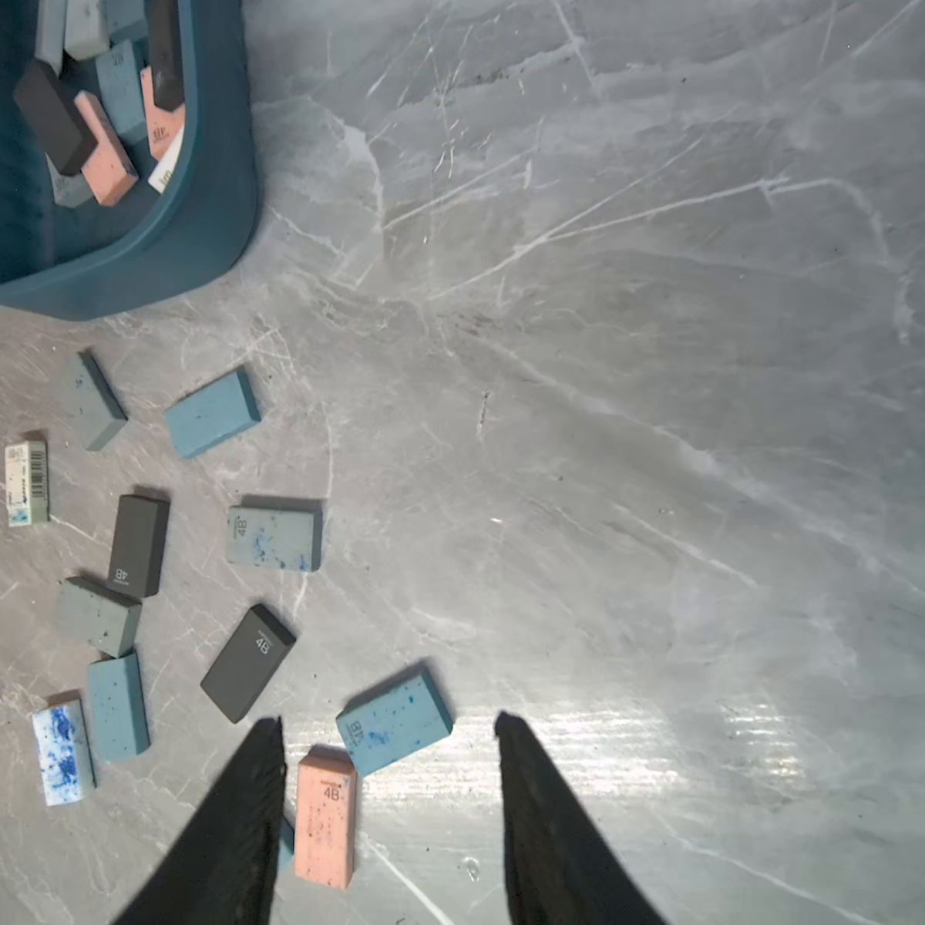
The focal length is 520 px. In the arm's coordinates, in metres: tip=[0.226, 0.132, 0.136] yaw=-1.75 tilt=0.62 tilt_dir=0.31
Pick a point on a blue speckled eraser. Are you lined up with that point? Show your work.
Blue speckled eraser: at (399, 721)
Where the gripper would land, going straight down: (489, 606)
Gap right in the image ≈ -0.036 m
Gap up in the image ≈ -0.044 m
Image right, in the arm's axes = (cos(yaw), sin(yaw)) = (cos(-1.75), sin(-1.75)) = (-0.178, -0.984)
Image up, in the arm's axes = (-sin(yaw), cos(yaw)) = (0.984, -0.178)
Move = gap right · image right + gap up · image up = -0.036 · (-0.178, -0.984) + (-0.044) · (0.984, -0.178) = (-0.037, 0.043) m
Target = tip + move = (0.226, 0.132) + (-0.037, 0.043) = (0.189, 0.175) m
Length of the move = √((-0.037)² + 0.043²) = 0.057 m
Lined up (within 0.02 m)? 0.057 ≥ 0.02, so no
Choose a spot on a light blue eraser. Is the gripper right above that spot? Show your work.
Light blue eraser: at (116, 704)
Where the gripper would land, going straight down: (489, 606)
Gap right in the image ≈ -0.182 m
Gap up in the image ≈ -0.055 m
Image right, in the arm's axes = (cos(yaw), sin(yaw)) = (cos(-1.75), sin(-1.75)) = (-0.178, -0.984)
Image up, in the arm's axes = (-sin(yaw), cos(yaw)) = (0.984, -0.178)
Move = gap right · image right + gap up · image up = -0.182 · (-0.178, -0.984) + (-0.055) · (0.984, -0.178) = (-0.022, 0.189) m
Target = tip + move = (0.226, 0.132) + (-0.022, 0.189) = (0.204, 0.321) m
Length of the move = √((-0.022)² + 0.189²) = 0.190 m
Lined up (within 0.02 m)? 0.190 ≥ 0.02, so no
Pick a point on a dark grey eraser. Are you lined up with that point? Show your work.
Dark grey eraser: at (142, 515)
Where the gripper would land, going straight down: (489, 606)
Gap right in the image ≈ -0.169 m
Gap up in the image ≈ 0.032 m
Image right, in the arm's axes = (cos(yaw), sin(yaw)) = (cos(-1.75), sin(-1.75)) = (-0.178, -0.984)
Image up, in the arm's axes = (-sin(yaw), cos(yaw)) = (0.984, -0.178)
Move = gap right · image right + gap up · image up = -0.169 · (-0.178, -0.984) + 0.032 · (0.984, -0.178) = (0.062, 0.161) m
Target = tip + move = (0.226, 0.132) + (0.062, 0.161) = (0.288, 0.293) m
Length of the move = √(0.062² + 0.161²) = 0.173 m
Lined up (within 0.02 m)? 0.173 ≥ 0.02, so no
